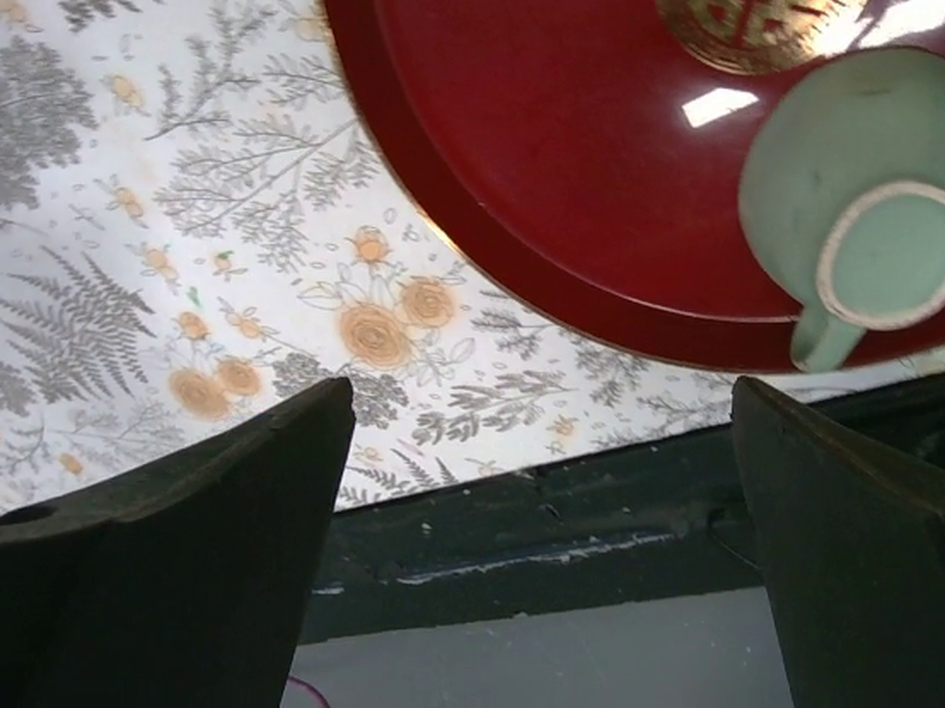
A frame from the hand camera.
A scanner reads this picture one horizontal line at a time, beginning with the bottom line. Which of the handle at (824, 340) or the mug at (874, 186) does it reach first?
the handle
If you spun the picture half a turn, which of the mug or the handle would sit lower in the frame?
the mug
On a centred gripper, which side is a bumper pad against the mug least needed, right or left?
left
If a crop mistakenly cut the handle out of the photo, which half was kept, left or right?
left
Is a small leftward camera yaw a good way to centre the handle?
no
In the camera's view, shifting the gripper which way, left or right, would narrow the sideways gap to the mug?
right
